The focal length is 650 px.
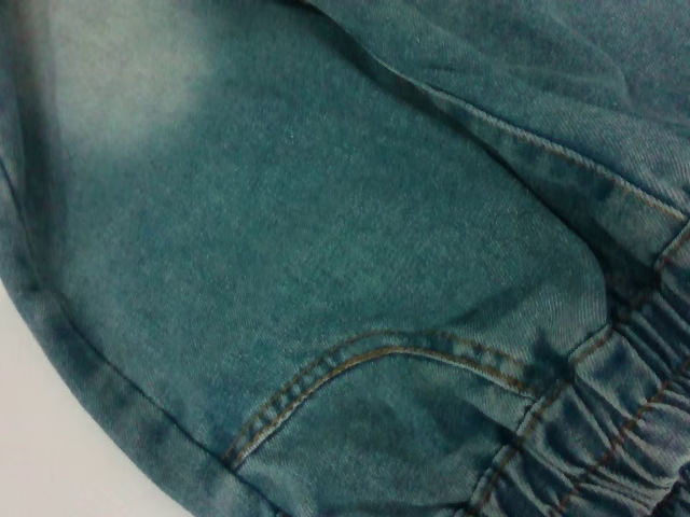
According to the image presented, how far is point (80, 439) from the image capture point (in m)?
0.267

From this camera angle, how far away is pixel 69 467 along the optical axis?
0.264 m

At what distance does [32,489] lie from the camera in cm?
26.5

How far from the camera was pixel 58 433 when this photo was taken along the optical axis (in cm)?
27.0

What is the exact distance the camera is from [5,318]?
0.296 metres

